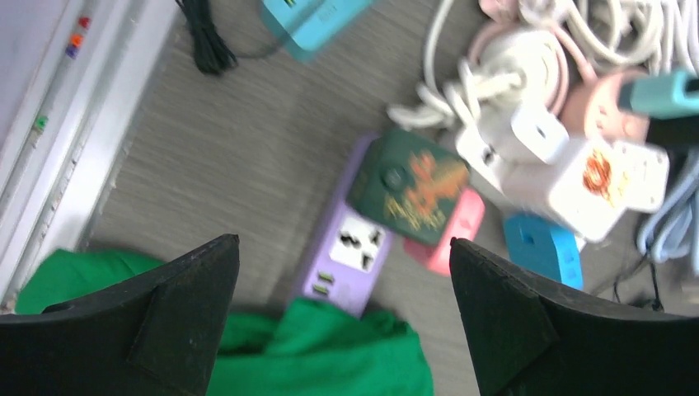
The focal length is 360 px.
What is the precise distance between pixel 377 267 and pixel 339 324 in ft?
0.16

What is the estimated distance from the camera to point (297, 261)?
280 mm

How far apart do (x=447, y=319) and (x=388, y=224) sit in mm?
165

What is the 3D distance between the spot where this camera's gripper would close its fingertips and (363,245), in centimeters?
11.5

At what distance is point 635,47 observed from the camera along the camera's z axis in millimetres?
297

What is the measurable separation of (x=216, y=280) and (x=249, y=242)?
0.492 feet

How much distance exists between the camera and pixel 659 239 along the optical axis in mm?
352

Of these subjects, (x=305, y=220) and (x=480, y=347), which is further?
(x=305, y=220)

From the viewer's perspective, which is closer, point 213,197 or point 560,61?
point 213,197

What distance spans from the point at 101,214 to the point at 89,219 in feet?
0.03

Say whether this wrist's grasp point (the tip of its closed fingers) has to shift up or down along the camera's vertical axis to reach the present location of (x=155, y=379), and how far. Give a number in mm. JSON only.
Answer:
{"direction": "down", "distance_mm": 25}

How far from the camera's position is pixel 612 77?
0.31m

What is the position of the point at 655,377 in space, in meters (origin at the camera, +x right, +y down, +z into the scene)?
(0.047, 0.027, 0.054)

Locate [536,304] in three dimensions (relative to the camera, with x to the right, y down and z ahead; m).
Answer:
(0.043, 0.024, 0.081)

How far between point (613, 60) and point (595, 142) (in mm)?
123

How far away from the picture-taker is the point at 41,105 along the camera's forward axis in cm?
25.4

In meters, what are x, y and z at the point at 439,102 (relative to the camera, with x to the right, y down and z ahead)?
(0.062, -0.067, 0.245)

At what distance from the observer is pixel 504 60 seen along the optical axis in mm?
252

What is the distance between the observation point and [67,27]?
25.6cm

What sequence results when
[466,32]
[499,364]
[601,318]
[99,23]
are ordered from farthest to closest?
[466,32]
[99,23]
[499,364]
[601,318]

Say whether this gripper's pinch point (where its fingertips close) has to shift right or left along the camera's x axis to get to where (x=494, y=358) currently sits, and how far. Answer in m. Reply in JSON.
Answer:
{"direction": "right", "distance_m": 0.045}

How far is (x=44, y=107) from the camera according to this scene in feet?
0.83

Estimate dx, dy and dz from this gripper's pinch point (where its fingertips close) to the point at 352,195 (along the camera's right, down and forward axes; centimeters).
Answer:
(0.4, -2.0, 6.5)

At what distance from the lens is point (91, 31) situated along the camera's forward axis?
24.8 cm

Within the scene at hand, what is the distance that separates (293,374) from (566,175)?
0.22 meters

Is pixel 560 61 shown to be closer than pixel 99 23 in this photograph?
No

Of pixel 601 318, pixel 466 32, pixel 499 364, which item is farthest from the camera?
pixel 466 32
